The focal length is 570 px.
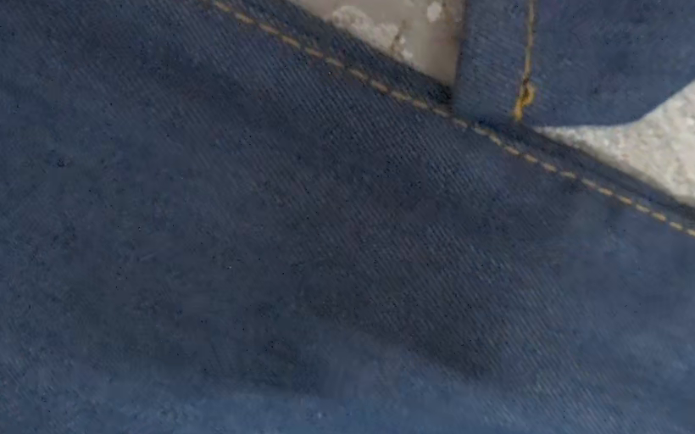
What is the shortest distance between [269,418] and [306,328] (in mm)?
21

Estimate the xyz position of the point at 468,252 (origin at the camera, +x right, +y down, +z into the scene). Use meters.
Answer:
(0.026, 0.007, 0.119)

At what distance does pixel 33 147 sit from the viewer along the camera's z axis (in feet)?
0.385

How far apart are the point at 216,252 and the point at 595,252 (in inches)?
3.13

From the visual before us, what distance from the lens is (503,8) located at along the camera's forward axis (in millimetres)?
105

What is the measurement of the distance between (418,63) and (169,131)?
0.050m

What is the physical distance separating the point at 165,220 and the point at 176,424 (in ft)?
0.136

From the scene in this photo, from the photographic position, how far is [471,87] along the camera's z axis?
110 millimetres

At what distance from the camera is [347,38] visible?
11.0cm

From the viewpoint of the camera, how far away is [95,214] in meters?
0.121

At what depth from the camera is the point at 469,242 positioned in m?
0.118

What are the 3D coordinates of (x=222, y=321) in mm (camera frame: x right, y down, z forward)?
(-25, 20, 125)

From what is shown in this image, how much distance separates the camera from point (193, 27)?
0.111m

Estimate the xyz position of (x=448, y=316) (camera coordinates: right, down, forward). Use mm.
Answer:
(22, 20, 121)

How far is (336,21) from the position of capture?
111 mm

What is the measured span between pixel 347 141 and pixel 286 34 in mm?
22

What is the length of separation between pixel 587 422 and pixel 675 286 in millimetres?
35

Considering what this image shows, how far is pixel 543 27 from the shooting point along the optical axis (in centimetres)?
10.6
